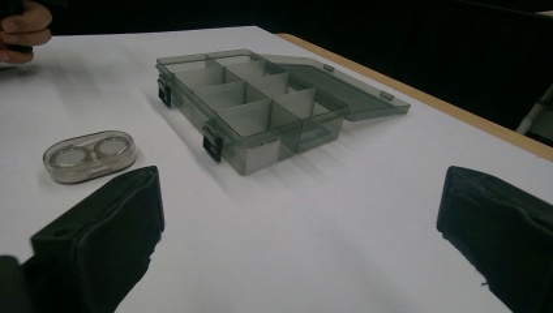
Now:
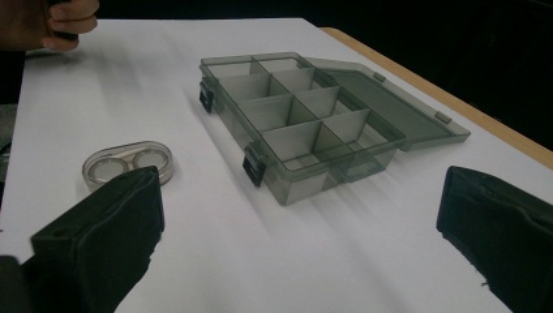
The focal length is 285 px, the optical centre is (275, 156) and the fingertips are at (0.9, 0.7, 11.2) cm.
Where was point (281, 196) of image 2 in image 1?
[239, 166]
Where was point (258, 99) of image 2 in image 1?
[213, 86]
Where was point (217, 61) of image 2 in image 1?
[172, 61]
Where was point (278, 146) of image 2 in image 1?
[234, 123]
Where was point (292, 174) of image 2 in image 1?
[246, 140]
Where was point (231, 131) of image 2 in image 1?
[191, 120]
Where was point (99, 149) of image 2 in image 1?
[60, 140]
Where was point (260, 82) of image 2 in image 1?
[215, 75]
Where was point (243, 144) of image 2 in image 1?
[201, 126]
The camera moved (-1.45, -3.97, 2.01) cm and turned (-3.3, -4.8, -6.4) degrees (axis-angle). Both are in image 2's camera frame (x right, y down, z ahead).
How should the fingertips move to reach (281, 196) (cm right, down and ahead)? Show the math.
In image 1: (239, 166)
Lens distortion: small
Corrected for the turn = (239, 166) rotated by (3.3, 4.8, 6.4) degrees = (263, 147)
Disparity in y = 147 − 196 = -49 px
Pixels from centre = 147 − 156 = -9 px
Depth = (focal length × move down − pixels from centre × move ahead) / disparity = (285 × (-3.97) − (-9) × 2.01) / (-49) = (-1131.45 − (-18.09)) / (-49) = -1113.36 / (-49) = 22.7 cm
Right of the camera = (x − centre x) × depth / focal length = (281 − 275) × 22.7 / 285 = 0.5 cm
Down from the camera = (y − centre y) × depth / focal length = (196 − 156) × 22.7 / 285 = 3.2 cm
Offset = (right, down, depth) − fingertips = (0.5, 3.2, 22.7) − (0.9, 0.7, 11.2) = (-0.4, 2.5, 11.5) cm
Is that point where the fingertips would close? no
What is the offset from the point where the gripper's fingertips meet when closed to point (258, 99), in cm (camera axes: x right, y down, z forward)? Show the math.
In image 1: (213, 86)
Lens distortion: small
Corrected for the turn = (213, 86) rotated by (3.3, 4.8, 6.4) degrees = (246, 64)
Disparity in y = 64 − 99 = -35 px
Pixels from centre = 64 − 156 = -92 px
Depth = (focal length × move down − pixels from centre × move ahead) / disparity = (285 × (-3.97) − (-92) × 2.01) / (-35) = (-1131.45 − (-184.92)) / (-35) = -946.53 / (-35) = 27.0 cm
Right of the camera = (x − centre x) × depth / focal length = (258 − 275) × 27.0 / 285 = -1.6 cm
Down from the camera = (y − centre y) × depth / focal length = (99 − 156) × 27.0 / 285 = -5.4 cm
Offset = (right, down, depth) − fingertips = (-1.6, -5.4, 27.0) − (0.9, 0.7, 11.2) = (-2.5, -6.1, 15.8) cm
Is that point where the fingertips would close? no
